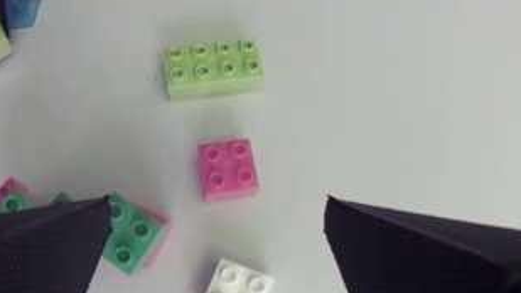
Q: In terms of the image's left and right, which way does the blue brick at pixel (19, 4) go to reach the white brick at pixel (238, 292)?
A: right
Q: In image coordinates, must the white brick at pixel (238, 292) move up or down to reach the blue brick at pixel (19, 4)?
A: up
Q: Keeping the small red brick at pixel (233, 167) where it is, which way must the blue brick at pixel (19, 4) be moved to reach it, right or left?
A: right
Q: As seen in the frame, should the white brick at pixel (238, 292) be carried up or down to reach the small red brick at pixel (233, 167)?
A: up
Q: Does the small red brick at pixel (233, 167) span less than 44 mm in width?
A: yep
